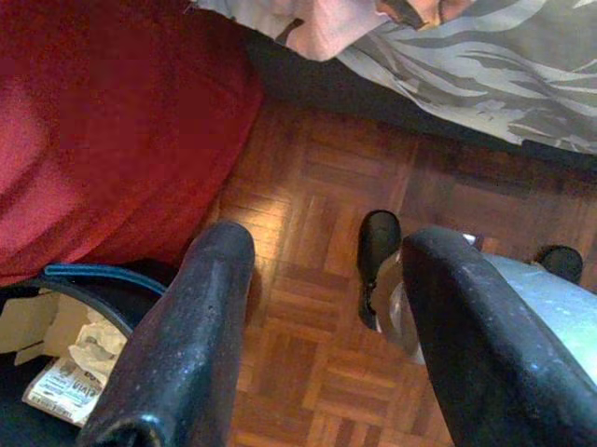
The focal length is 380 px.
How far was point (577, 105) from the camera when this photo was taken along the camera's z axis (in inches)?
12.69

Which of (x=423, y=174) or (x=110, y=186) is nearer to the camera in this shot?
(x=110, y=186)

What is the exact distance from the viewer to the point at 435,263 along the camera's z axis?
82mm

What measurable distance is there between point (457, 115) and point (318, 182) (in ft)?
0.892

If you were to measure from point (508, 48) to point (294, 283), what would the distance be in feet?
1.551

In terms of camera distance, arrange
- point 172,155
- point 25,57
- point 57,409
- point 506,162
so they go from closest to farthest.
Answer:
point 25,57, point 172,155, point 57,409, point 506,162

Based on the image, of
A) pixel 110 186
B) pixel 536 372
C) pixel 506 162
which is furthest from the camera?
pixel 506 162

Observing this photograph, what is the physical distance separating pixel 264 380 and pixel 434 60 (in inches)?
22.59

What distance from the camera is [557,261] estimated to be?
60.7 centimetres

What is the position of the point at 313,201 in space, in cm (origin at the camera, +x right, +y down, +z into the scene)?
(2.7, -3.7, 63.8)

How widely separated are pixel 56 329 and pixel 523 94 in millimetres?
613

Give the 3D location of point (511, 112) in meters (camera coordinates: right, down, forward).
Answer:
(0.217, -0.113, 0.375)

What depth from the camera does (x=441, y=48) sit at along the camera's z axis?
0.978ft

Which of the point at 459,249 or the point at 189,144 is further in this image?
the point at 189,144

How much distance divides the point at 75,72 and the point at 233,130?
0.927 feet

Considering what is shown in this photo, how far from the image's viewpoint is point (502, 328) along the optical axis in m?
0.060

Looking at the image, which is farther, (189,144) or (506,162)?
(506,162)

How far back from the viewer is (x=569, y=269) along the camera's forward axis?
1.988 feet

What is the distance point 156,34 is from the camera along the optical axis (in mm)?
345

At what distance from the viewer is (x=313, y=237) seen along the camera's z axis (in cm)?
64.3

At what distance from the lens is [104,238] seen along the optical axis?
0.403m

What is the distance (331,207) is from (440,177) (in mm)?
189

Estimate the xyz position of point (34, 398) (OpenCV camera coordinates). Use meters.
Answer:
(-0.343, 0.229, 0.489)
